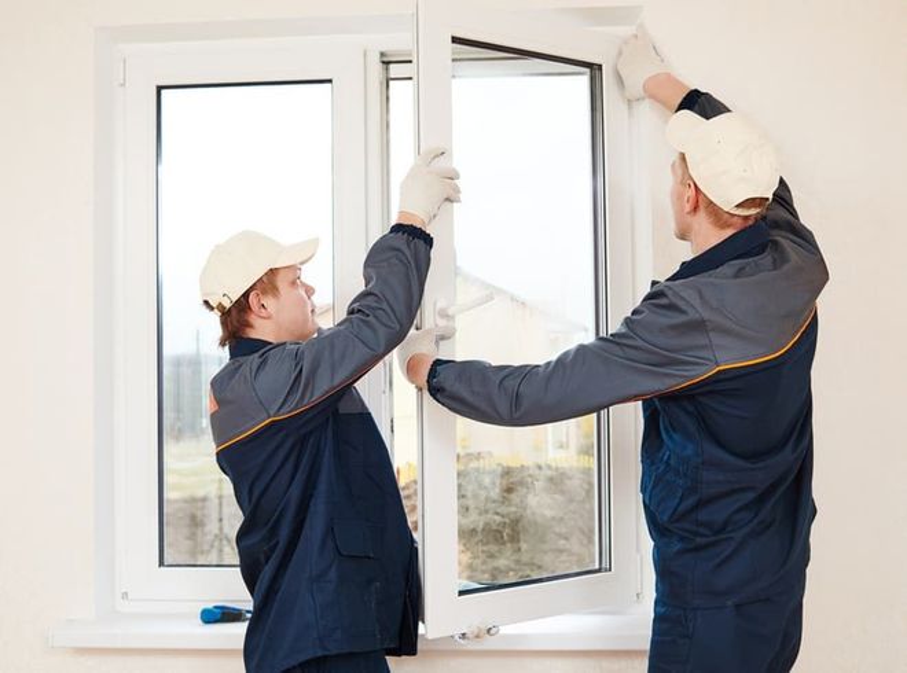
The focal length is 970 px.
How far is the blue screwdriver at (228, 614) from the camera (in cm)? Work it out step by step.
Edges: (198, 615), (251, 612)
Actual size across the view ≈ 12.2 cm
Size in the image = √((251 − 198)² + (615 − 612)²) = 53 px
Distance from the camera = focal length × actual size ÷ size in the image = 970 × 12.2 ÷ 53 = 223.3 cm
